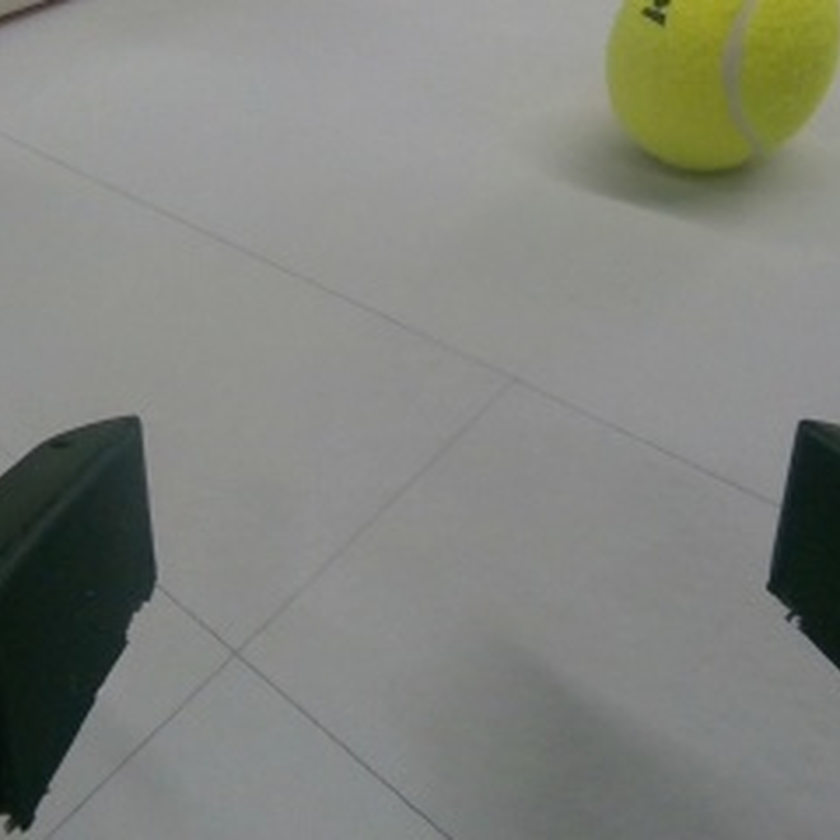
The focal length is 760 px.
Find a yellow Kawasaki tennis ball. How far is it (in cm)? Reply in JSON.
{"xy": [719, 61], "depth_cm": 20.9}
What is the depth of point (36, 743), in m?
0.07
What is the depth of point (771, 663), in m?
0.13
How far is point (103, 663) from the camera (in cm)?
8.3
